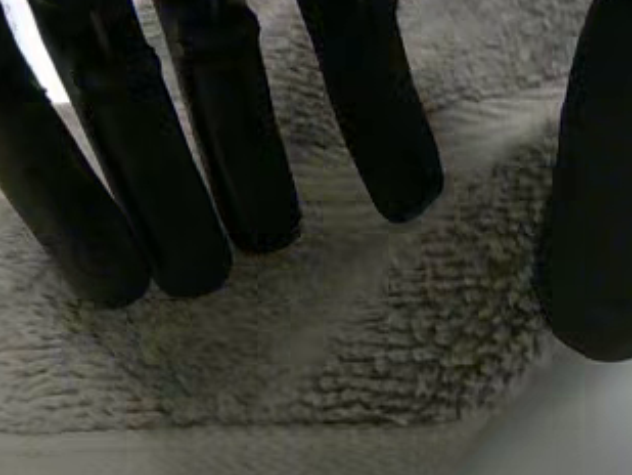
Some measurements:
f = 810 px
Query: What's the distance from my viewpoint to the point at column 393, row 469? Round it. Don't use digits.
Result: Twelve centimetres.
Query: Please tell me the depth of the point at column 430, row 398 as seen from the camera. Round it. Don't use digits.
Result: Twelve centimetres.
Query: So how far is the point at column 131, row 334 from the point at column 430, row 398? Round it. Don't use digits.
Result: Six centimetres.
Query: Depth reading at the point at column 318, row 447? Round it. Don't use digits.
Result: Twelve centimetres.
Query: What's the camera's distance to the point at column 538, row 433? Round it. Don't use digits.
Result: Fourteen centimetres.
